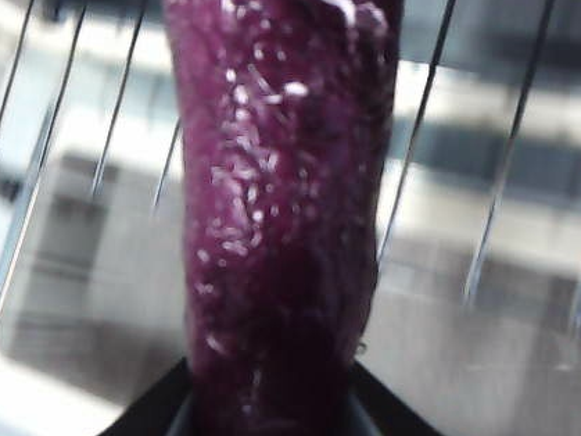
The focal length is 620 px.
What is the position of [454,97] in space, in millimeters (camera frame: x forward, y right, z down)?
(218, 56, -41)

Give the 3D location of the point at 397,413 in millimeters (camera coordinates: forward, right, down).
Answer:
(102, 18, 32)

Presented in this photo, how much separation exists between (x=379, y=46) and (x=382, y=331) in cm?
16.9

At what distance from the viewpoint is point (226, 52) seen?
8.1 cm

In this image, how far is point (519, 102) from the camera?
8.07 inches

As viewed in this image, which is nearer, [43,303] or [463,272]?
[463,272]

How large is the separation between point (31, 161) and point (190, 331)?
194mm

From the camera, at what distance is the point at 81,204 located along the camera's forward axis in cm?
27.7

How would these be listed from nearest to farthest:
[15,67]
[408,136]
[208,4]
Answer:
[208,4] → [408,136] → [15,67]

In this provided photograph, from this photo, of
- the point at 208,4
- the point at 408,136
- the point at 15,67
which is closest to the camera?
the point at 208,4

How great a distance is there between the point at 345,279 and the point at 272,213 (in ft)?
0.053

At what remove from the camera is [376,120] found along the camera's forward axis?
0.285ft

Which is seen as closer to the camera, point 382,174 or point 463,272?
point 382,174

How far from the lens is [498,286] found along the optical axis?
22.5cm

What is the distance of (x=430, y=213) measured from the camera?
0.776 ft

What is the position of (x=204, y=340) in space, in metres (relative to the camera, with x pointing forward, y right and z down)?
(0.095, -0.013, 0.019)

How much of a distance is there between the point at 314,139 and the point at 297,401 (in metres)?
0.041

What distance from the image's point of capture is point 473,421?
0.724ft

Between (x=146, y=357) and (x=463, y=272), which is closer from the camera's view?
(x=463, y=272)

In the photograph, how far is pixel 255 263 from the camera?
87 mm

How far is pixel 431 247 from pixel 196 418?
14.9 cm

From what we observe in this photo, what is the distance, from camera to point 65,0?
24.4 centimetres

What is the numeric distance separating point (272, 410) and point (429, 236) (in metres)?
0.152
